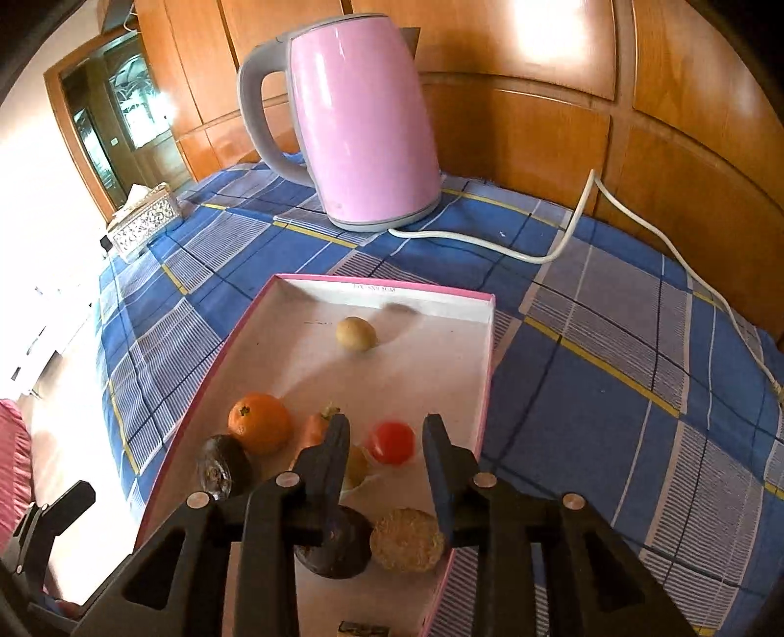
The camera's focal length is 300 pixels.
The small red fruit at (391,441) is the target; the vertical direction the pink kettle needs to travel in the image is down.
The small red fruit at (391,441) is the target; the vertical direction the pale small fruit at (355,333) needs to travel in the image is down.
